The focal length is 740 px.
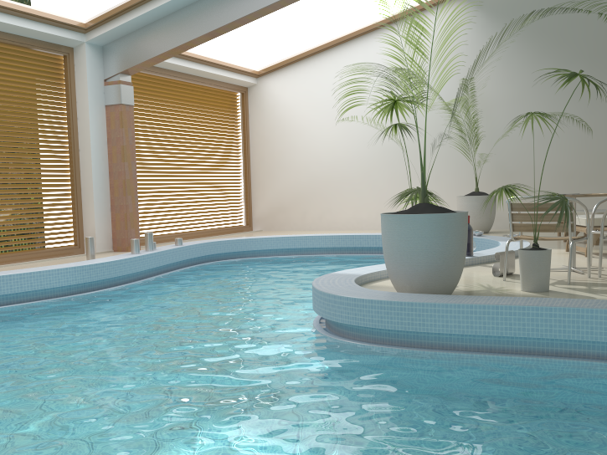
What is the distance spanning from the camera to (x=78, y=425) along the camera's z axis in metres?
3.54

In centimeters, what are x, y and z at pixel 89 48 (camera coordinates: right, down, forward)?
(-310, -260, 1071)

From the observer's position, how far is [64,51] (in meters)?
10.6

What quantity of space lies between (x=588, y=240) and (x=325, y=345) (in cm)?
275

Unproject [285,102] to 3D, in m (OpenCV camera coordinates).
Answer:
(-0.37, -2.55, 15.28)

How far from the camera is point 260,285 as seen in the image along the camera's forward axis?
8.68m

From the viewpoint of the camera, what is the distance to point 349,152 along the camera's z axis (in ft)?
48.5

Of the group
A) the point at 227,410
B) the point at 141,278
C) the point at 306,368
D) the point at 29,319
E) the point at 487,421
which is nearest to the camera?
the point at 487,421

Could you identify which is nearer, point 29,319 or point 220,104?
point 29,319

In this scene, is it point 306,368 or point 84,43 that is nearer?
point 306,368

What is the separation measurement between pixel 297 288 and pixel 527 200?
6.67 metres

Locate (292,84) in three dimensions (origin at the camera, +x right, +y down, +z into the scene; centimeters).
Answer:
(-23, -291, 1519)

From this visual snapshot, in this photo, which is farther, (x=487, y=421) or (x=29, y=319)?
(x=29, y=319)

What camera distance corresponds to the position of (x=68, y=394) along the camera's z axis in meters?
4.10

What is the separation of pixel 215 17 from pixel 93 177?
2894 millimetres

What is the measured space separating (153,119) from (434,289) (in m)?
8.51

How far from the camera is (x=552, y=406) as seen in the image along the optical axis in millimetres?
3713

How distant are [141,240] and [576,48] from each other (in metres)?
8.06

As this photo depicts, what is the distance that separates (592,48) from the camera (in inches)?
509

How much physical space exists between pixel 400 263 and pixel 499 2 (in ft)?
30.8

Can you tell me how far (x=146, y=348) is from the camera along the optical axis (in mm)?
5298

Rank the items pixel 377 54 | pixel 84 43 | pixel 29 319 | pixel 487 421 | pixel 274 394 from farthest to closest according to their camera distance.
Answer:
1. pixel 377 54
2. pixel 84 43
3. pixel 29 319
4. pixel 274 394
5. pixel 487 421

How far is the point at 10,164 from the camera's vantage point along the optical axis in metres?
9.88
